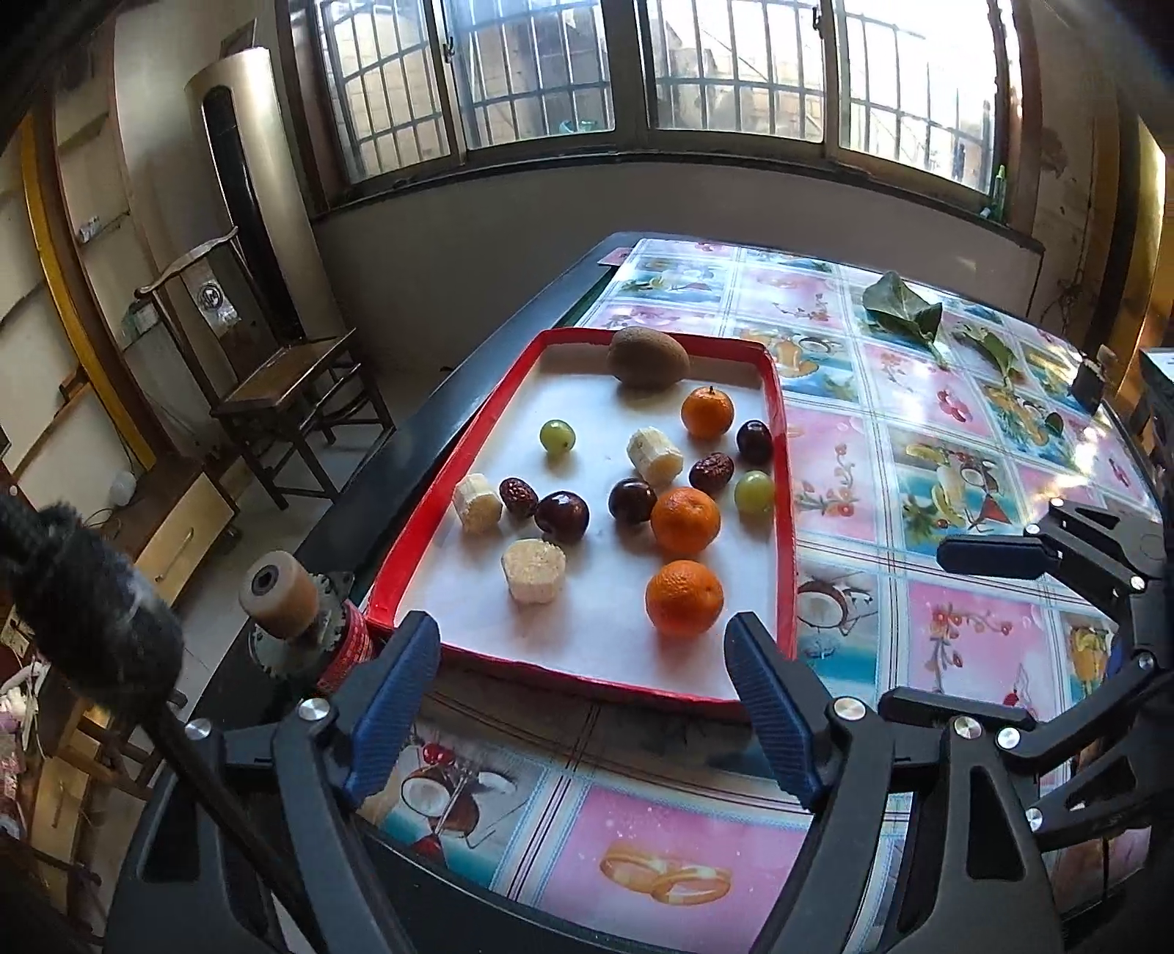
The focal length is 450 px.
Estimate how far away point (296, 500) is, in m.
1.432
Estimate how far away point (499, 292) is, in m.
1.507
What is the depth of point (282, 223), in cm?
117.6
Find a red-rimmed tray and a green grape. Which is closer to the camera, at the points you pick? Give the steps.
Red-rimmed tray: at (593, 641), depth: about 21.3 cm
Green grape: at (756, 488), depth: about 24.5 cm
Compare the depths: 21.3 < 24.5
Closer: red-rimmed tray
